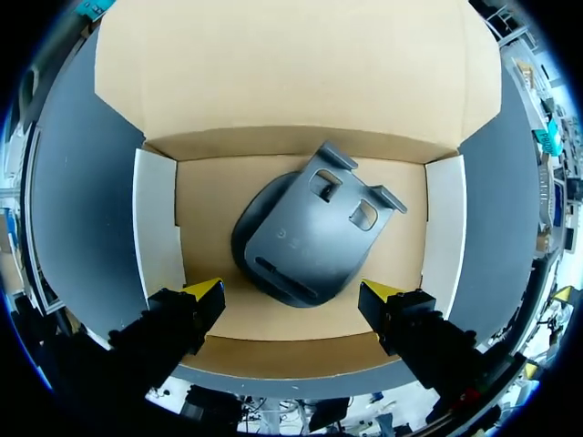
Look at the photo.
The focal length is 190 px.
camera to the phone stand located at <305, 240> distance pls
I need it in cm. 9.7 cm
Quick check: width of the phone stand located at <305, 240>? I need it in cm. 7.1 cm
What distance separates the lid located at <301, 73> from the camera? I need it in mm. 64 mm
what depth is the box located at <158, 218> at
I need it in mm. 99 mm
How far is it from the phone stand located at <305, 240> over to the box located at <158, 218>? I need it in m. 0.091 m
